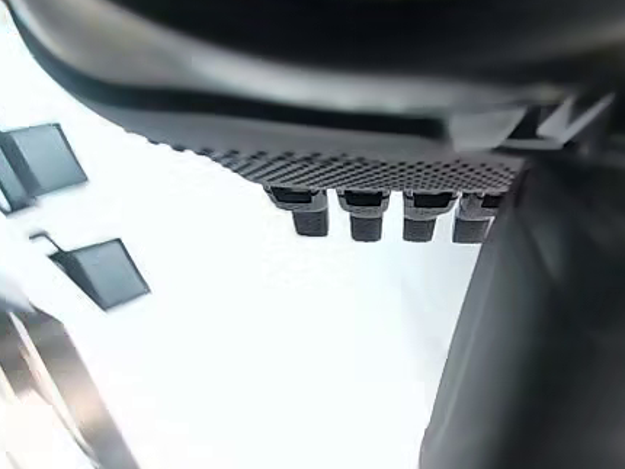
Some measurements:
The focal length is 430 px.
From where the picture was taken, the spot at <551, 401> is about 0.049 m away.
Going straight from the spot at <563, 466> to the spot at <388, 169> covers 0.049 m.
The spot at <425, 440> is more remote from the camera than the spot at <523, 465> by 0.021 m.
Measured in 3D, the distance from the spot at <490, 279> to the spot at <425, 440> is 0.035 m.
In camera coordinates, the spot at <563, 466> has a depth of 0.049 m.
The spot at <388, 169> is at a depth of 0.069 m.
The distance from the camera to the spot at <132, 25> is 0.050 m.
